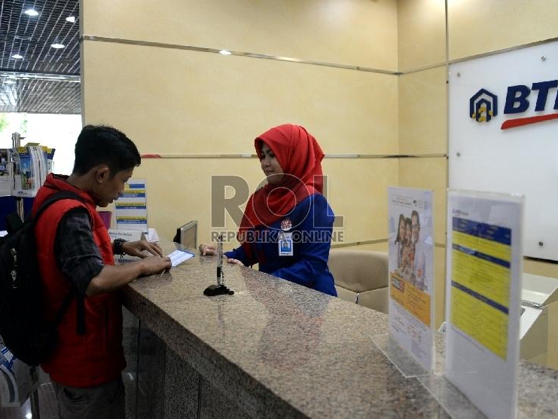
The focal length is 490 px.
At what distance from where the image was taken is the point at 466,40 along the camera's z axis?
403 cm

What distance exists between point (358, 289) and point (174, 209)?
1493 millimetres

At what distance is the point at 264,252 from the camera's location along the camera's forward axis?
245cm

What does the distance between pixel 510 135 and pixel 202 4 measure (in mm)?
2569

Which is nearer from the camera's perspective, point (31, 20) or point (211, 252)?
point (211, 252)

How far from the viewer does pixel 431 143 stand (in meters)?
4.38

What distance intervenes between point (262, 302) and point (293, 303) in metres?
0.10

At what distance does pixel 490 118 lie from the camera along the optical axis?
3.93m

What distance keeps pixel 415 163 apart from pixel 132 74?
2.63 meters

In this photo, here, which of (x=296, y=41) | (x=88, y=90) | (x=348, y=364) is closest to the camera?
(x=348, y=364)

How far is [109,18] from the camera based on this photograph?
3.27 m

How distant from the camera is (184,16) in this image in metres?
3.55

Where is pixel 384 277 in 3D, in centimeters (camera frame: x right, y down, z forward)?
(61, 40, 283)

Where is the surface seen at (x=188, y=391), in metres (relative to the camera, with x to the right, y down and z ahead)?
(-0.32, 0.65, 1.73)

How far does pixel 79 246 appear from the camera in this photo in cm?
158

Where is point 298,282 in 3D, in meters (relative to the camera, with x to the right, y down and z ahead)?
(0.09, 0.33, 2.18)

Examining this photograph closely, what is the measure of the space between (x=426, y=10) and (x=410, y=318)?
4014 millimetres

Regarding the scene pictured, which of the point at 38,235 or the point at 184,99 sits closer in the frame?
the point at 38,235

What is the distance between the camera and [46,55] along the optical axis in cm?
421

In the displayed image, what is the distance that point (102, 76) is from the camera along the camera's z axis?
10.7 feet

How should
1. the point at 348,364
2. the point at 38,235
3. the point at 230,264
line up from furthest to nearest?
the point at 230,264 → the point at 38,235 → the point at 348,364

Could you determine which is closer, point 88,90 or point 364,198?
point 88,90

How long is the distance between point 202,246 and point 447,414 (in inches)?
71.0
